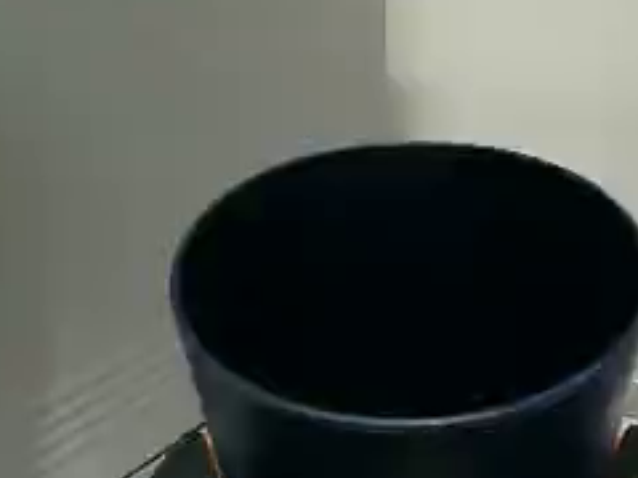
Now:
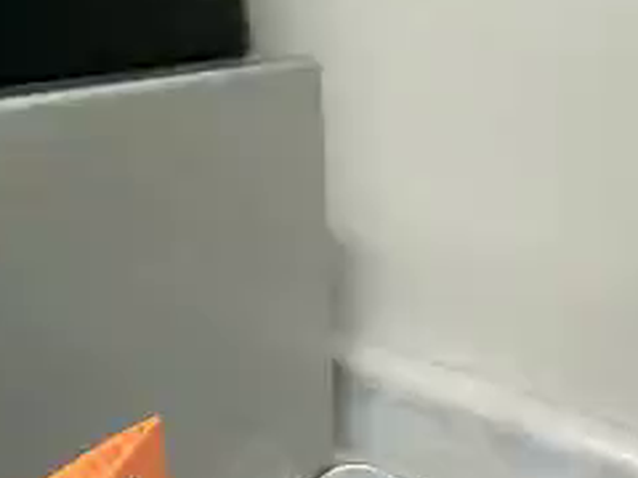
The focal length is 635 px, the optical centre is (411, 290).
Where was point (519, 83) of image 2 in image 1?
out of view
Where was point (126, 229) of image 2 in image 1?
out of view
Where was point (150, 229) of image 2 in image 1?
out of view
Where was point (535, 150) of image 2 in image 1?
out of view
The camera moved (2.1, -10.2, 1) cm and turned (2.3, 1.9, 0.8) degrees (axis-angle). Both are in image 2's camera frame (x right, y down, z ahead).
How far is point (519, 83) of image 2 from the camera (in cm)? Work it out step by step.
Match in image 1: out of view, so can't triangulate
Depth by eye ≈ 38.0 cm
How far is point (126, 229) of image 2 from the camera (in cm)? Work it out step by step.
Match in image 1: out of view, so can't triangulate
Depth by eye ≈ 27.8 cm
